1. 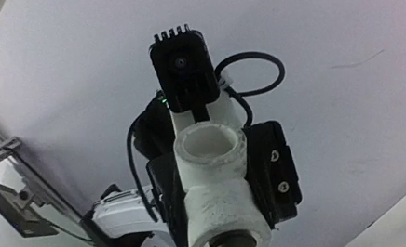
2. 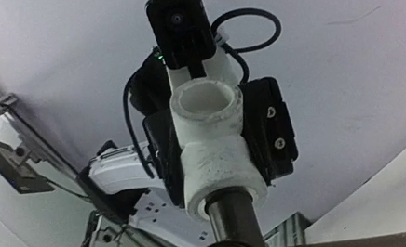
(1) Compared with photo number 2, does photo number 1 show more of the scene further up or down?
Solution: up
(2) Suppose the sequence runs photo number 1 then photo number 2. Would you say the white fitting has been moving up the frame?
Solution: yes
